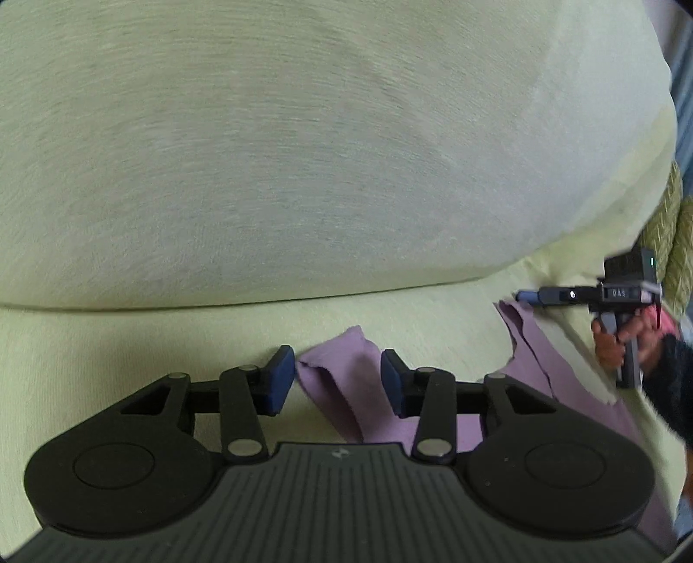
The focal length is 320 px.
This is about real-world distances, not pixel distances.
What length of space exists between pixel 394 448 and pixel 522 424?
3.1 centimetres

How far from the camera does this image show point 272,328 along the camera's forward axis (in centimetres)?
16.0

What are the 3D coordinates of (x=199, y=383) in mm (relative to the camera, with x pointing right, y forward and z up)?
(-45, 92, -34)

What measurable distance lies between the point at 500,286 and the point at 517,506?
31.6 cm

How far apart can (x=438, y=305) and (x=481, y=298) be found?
69 mm

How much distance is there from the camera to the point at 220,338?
0.466ft

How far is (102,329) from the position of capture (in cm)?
11.1

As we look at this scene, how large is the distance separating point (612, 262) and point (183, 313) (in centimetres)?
49.1

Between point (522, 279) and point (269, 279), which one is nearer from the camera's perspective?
point (269, 279)

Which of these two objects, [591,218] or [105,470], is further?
[591,218]

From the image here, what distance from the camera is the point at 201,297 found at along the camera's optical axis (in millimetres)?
142

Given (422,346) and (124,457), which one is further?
(422,346)

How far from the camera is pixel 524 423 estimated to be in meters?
0.061

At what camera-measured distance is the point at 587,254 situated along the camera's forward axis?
43.1 centimetres

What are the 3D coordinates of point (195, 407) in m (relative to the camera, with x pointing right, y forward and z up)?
(-0.044, 0.086, -0.040)

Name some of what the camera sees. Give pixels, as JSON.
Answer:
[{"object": "lilac garment", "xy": [347, 381]}, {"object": "dark sleeve", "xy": [676, 390]}, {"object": "striped green cushion", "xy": [676, 243]}]

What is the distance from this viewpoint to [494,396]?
0.256 feet

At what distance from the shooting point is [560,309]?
34.7 centimetres
